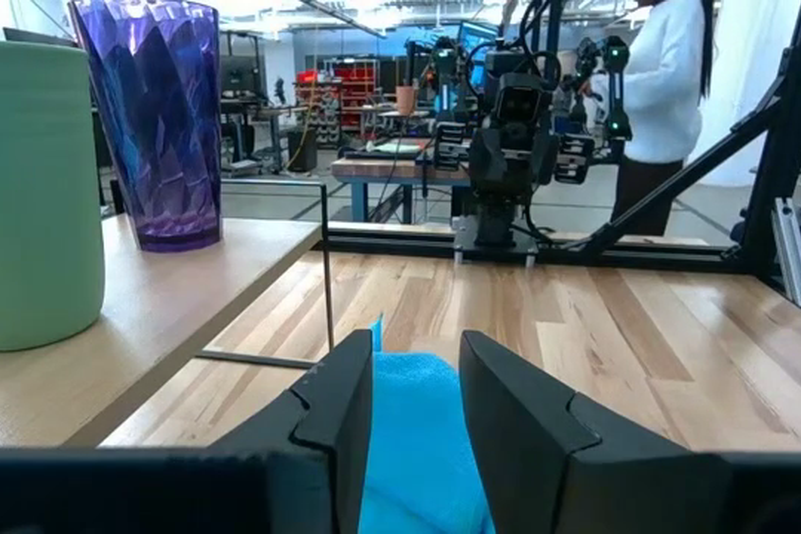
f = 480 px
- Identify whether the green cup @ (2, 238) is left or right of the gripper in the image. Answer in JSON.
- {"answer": "left"}
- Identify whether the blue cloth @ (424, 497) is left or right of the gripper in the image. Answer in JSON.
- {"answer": "right"}
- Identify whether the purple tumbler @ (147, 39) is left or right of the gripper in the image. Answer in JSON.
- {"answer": "left"}
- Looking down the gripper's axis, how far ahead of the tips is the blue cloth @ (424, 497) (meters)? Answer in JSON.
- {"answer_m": 0.129}
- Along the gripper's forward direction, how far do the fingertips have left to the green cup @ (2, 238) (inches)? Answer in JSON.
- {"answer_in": 3.2}
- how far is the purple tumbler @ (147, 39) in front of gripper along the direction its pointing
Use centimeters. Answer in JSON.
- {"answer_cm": 22.2}
